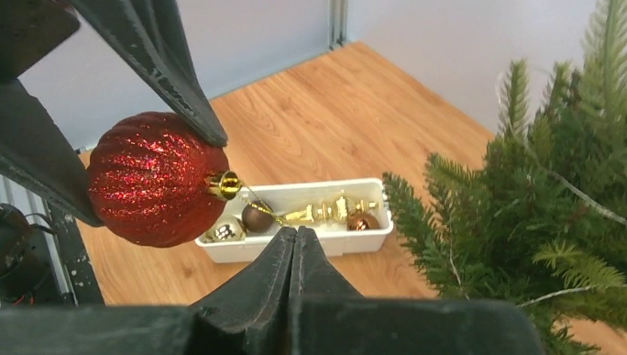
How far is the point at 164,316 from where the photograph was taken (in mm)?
34

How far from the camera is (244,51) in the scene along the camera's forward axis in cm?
89.0

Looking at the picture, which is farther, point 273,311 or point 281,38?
point 281,38

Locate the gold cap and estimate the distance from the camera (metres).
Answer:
(224,184), 0.151 metres

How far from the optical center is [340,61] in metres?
0.906

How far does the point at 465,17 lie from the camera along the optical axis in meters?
0.688

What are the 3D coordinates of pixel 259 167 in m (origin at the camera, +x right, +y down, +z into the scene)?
(-0.095, -0.017, 0.695)

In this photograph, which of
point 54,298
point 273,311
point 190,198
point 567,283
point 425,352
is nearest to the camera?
point 425,352

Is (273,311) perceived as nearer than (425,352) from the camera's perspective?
No

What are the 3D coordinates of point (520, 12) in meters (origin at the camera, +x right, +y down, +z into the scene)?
(0.314, -0.250, 0.604)

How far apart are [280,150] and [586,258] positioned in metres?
0.573

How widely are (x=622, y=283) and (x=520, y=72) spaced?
138 millimetres

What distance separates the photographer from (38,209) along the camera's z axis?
0.640 m

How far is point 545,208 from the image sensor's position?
203 millimetres

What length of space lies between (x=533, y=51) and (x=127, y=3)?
0.644m

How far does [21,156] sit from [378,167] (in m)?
0.591

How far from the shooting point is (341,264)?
0.565 metres

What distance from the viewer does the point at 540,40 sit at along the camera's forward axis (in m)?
0.597
